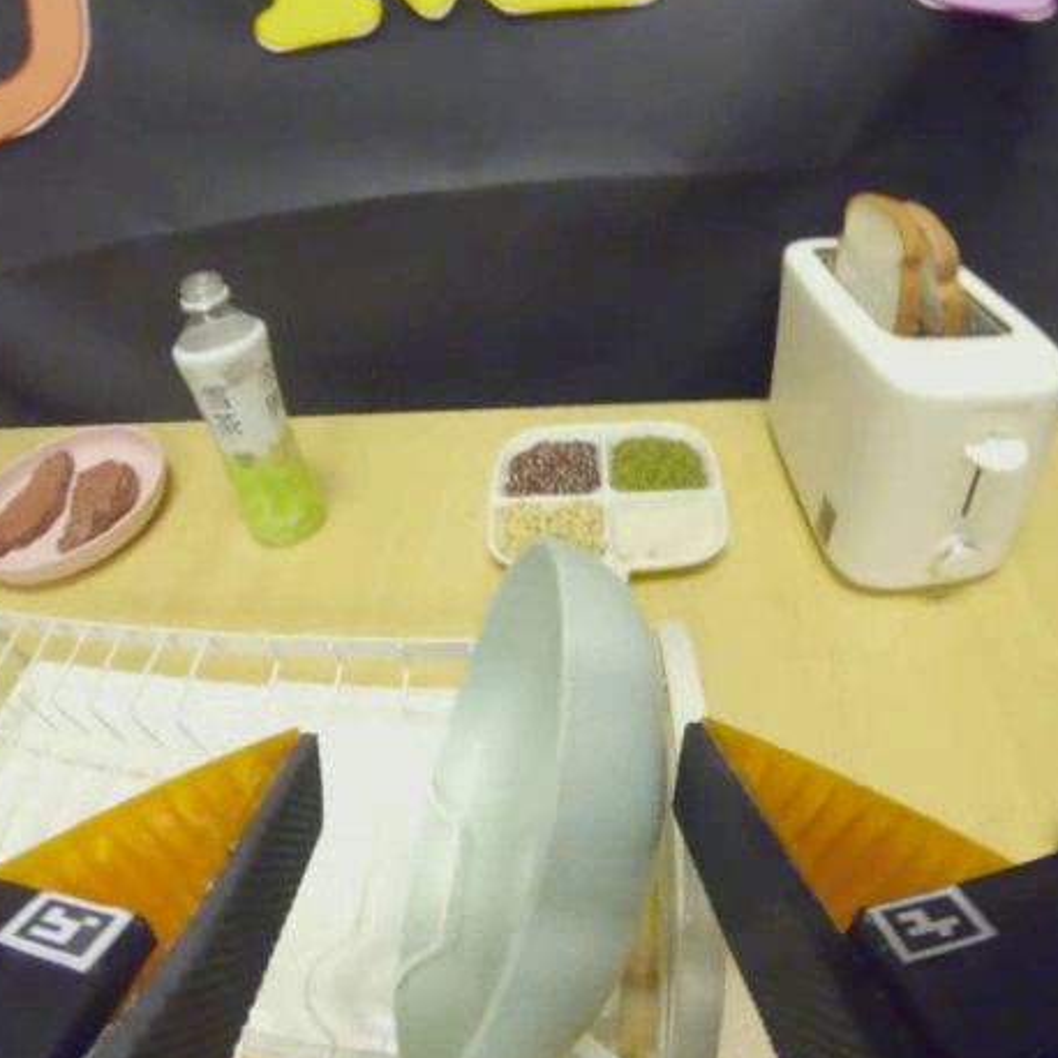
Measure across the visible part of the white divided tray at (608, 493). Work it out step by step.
Physical size ≈ 17.8 cm
Edge pixels: (488, 498), (728, 498)
Size in pixels = 728 - 488 = 240 px
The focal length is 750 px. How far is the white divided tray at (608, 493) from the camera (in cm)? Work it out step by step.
Depth = focal length · physical size / size in pixels = 750 · 17.8 / 240 = 55.6 cm
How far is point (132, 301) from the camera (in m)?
0.670
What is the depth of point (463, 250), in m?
0.640
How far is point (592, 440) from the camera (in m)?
0.617
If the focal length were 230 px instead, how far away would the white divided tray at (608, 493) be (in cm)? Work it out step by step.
Depth = focal length · physical size / size in pixels = 230 · 17.8 / 240 = 17.1 cm
